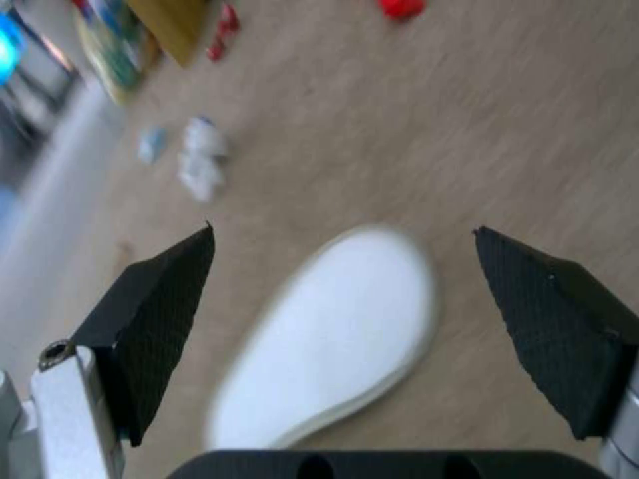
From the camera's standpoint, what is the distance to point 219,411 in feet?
1.143

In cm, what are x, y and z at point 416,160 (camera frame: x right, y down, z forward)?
(10.3, -6.2, 34.0)

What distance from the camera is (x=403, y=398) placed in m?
0.258

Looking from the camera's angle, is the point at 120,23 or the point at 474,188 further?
the point at 120,23

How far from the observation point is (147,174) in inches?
36.70

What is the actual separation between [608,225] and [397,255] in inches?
5.72

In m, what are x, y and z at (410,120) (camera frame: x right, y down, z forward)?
(0.105, -0.102, 0.368)

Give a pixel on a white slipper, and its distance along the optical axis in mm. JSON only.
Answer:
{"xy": [333, 340], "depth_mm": 288}

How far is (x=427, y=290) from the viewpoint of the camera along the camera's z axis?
273 millimetres

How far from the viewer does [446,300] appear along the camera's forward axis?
266 millimetres

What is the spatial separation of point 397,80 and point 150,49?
1402 mm

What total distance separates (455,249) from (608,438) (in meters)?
0.212

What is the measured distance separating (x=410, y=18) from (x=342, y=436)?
0.405m

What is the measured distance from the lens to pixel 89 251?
100.8 cm

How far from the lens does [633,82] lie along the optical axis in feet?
0.787

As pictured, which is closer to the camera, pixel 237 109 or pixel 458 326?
pixel 458 326

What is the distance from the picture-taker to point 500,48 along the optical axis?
32.7 centimetres

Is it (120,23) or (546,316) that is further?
(120,23)
